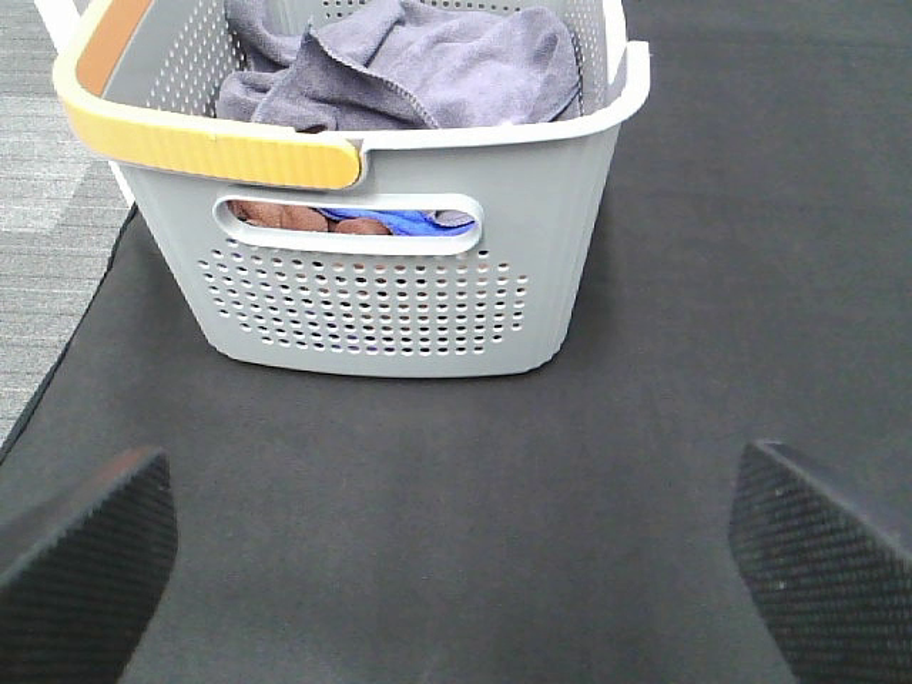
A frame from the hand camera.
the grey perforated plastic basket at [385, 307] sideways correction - Left: 3.2 cm
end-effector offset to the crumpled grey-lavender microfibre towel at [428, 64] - Left: 1.2 cm / up: 5.8 cm / forward: 44.0 cm
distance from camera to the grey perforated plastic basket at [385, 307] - 36.7 cm
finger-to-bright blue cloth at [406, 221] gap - 32.2 cm
